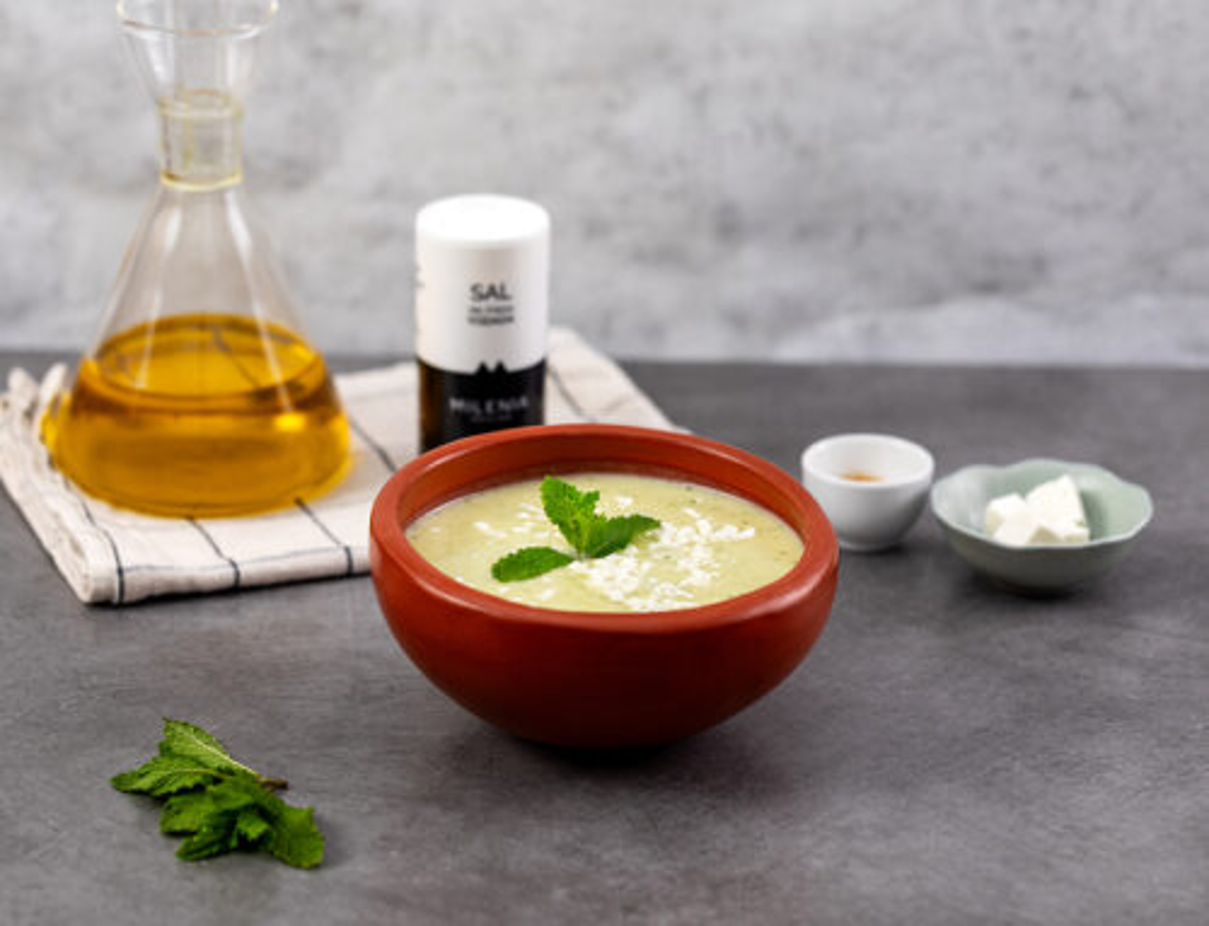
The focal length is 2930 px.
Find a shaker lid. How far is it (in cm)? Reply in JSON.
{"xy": [482, 221], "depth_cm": 128.0}
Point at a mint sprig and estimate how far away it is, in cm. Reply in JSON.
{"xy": [221, 801], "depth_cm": 105.4}
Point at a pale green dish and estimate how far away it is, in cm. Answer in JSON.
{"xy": [1050, 559], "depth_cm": 121.5}
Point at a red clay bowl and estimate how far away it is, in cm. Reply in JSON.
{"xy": [598, 649], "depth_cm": 103.2}
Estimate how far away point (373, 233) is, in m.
1.55
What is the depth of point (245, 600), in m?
1.22
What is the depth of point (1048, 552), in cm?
121.2
